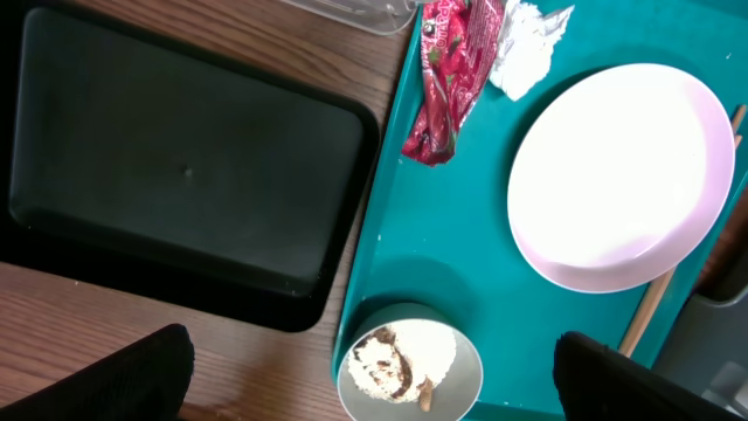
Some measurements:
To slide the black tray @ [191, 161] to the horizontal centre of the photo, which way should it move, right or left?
Right
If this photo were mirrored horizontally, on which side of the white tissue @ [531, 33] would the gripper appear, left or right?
Right
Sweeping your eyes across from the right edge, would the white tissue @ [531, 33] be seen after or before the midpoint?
Before
